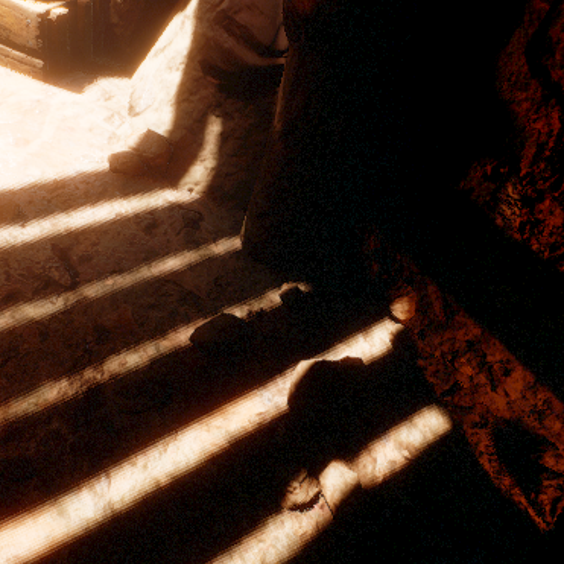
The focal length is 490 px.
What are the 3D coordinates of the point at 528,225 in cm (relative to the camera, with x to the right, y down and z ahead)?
(103, -24, 201)

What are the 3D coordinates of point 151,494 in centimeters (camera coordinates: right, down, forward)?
(-47, 76, 177)

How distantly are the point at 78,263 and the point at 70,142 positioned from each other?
921 mm

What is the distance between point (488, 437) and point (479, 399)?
0.66 feet

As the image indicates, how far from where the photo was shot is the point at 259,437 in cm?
201

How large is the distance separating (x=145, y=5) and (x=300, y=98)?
1.88 m

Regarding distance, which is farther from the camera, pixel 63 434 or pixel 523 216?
pixel 523 216

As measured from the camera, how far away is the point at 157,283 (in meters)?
2.35

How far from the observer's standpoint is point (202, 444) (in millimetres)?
1922

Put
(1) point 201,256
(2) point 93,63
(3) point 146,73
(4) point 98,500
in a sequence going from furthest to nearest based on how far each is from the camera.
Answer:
(2) point 93,63 → (3) point 146,73 → (1) point 201,256 → (4) point 98,500

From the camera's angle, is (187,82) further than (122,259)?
Yes

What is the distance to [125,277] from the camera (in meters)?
2.33

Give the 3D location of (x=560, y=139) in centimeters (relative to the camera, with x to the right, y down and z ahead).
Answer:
(107, -55, 183)

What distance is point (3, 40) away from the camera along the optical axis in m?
3.00

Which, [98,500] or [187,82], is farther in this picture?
[187,82]

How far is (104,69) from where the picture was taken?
135 inches

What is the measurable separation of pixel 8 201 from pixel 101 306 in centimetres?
79

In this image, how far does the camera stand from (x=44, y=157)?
268 centimetres

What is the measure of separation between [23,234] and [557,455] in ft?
8.96

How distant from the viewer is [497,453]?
2319 mm

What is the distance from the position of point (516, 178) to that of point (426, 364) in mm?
1035

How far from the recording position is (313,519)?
186 cm

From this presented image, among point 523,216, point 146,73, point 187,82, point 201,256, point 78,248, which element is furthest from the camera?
point 146,73
